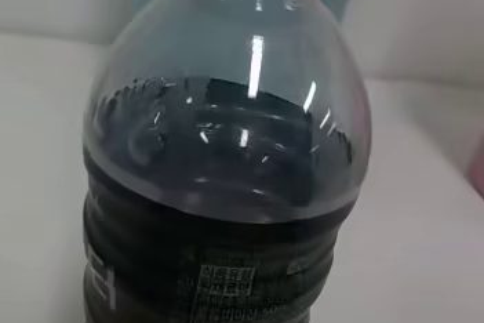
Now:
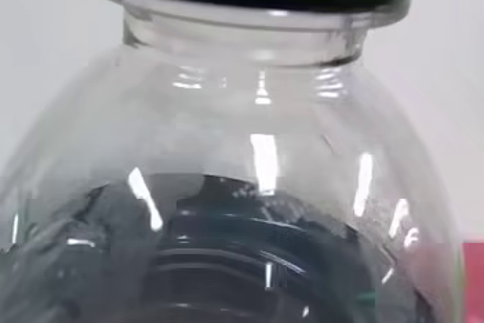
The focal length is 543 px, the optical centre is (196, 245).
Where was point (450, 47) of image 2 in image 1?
out of view
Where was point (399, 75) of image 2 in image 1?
out of view
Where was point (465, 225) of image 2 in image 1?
out of view
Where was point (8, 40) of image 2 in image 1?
out of view
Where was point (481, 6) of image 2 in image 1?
out of view
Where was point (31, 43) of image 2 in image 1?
out of view
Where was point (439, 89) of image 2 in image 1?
out of view
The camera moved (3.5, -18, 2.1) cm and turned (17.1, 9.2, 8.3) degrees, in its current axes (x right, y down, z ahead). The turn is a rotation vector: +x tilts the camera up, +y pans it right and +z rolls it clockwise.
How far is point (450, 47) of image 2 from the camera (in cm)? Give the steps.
Match in image 1: out of view, so can't triangulate
Depth ≈ 47.8 cm
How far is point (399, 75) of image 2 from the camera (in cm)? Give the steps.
Match in image 1: out of view, so can't triangulate
Depth ≈ 47.6 cm
